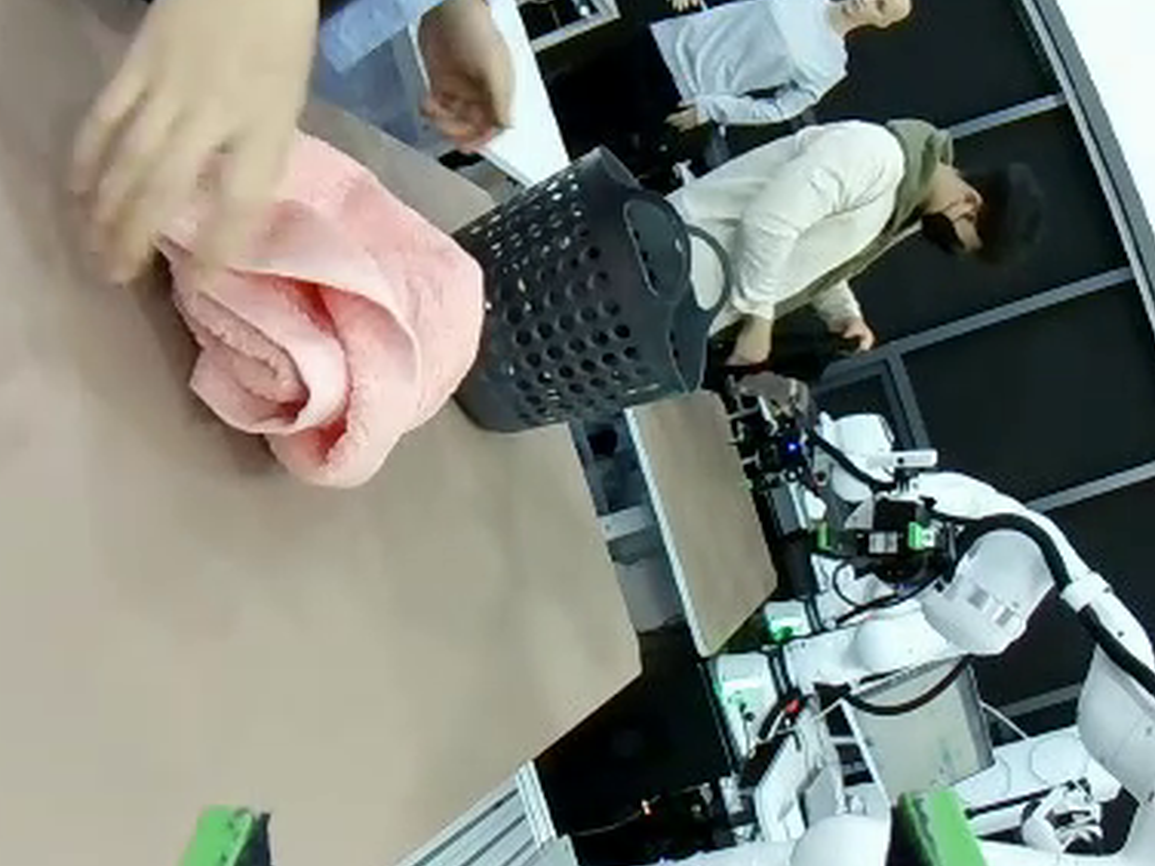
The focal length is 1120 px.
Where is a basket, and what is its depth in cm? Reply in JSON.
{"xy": [594, 330], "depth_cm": 91.4}
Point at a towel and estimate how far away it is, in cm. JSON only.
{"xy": [339, 327], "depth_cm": 61.2}
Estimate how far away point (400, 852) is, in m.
0.668
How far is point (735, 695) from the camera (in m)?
2.223
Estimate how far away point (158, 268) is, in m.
0.603
